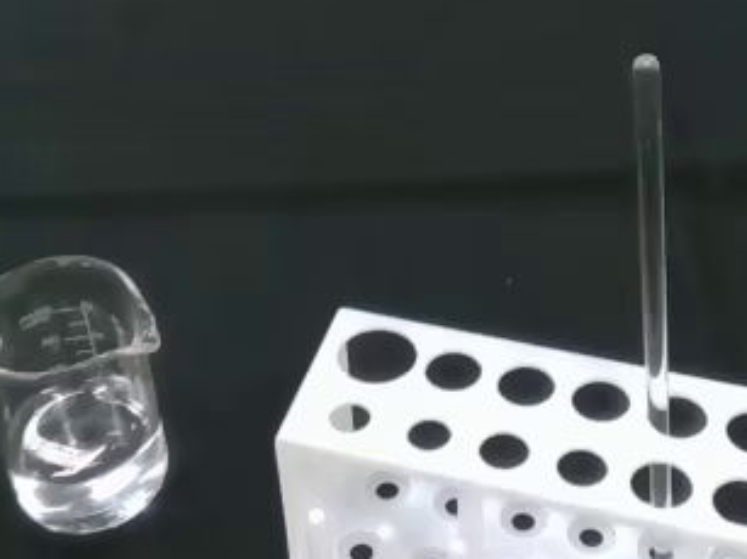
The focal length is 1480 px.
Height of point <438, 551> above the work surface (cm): 4.8
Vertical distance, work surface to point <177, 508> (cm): 0.0
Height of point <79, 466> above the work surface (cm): 3.7
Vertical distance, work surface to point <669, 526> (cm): 8.5
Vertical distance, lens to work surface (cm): 50.6
